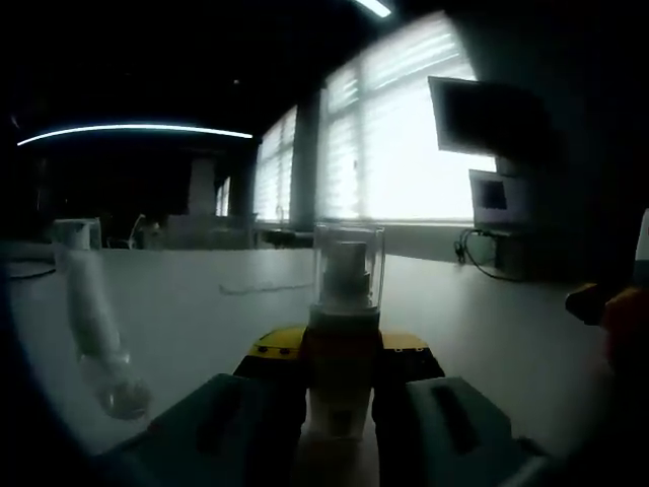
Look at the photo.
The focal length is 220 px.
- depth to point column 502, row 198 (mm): 672
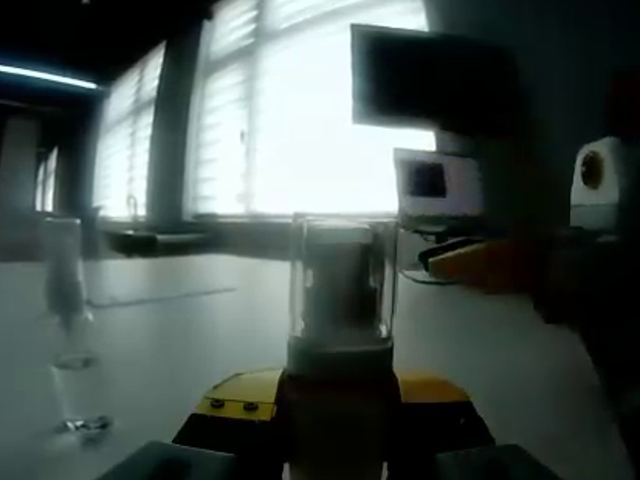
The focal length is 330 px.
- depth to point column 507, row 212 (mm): 1012
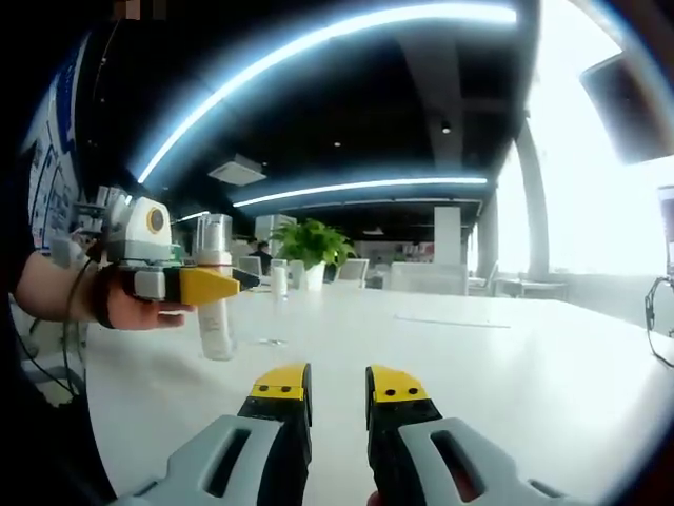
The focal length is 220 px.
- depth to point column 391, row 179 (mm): 3669
